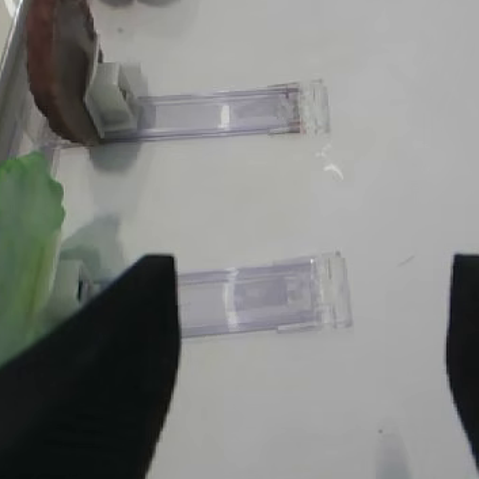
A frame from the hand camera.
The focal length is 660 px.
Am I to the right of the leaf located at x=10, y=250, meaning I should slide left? Yes
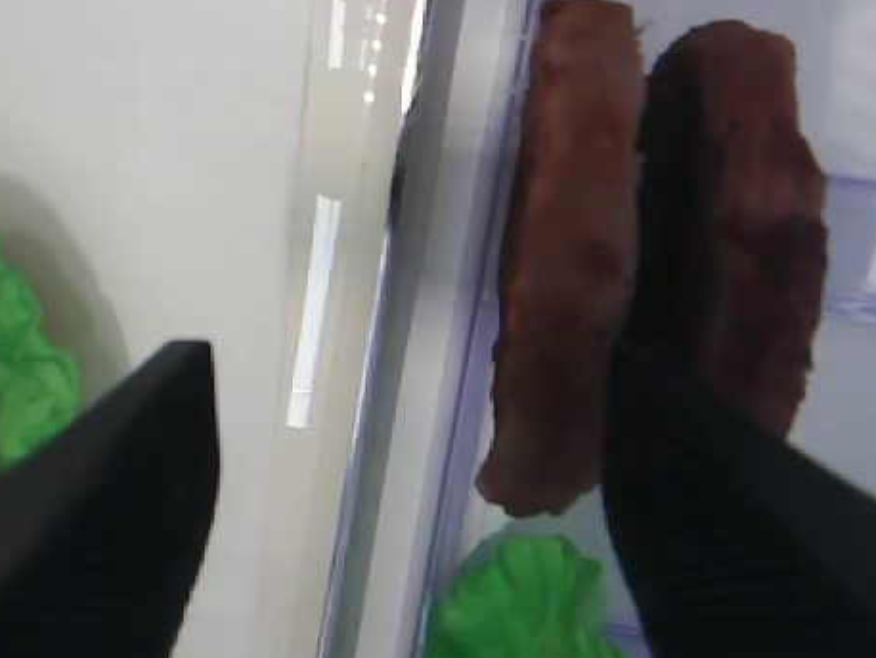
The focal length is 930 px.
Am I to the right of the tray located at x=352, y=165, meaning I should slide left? Yes
